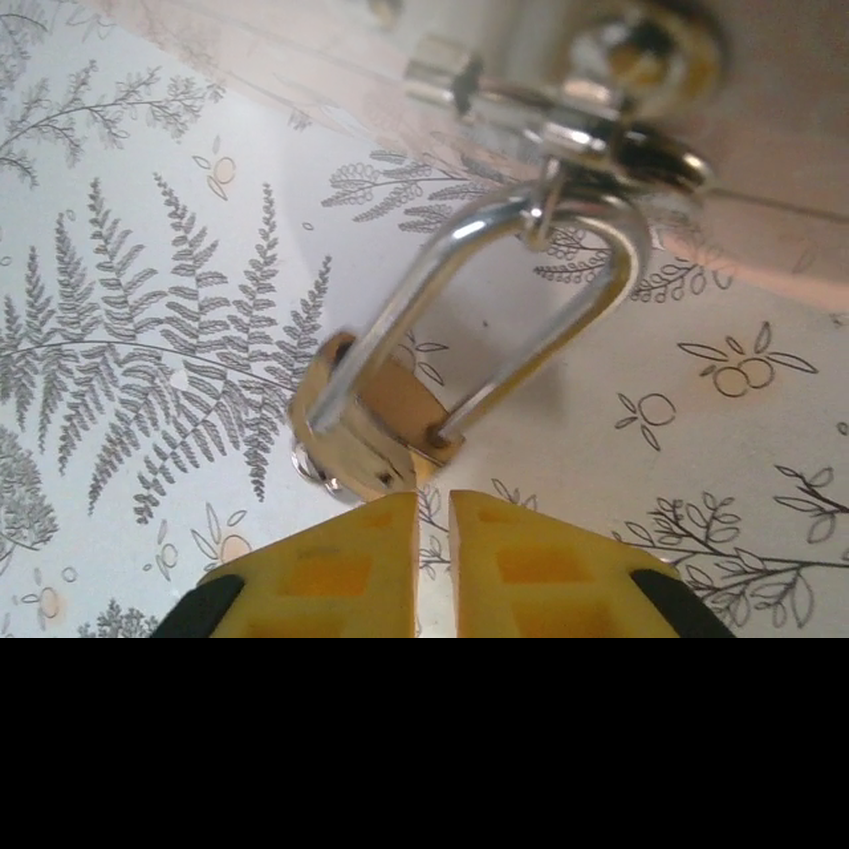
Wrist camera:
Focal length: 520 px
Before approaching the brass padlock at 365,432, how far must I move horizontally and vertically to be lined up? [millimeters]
13 mm to the left, 12 mm up
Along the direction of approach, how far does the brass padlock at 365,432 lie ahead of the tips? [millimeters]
approximately 9 mm
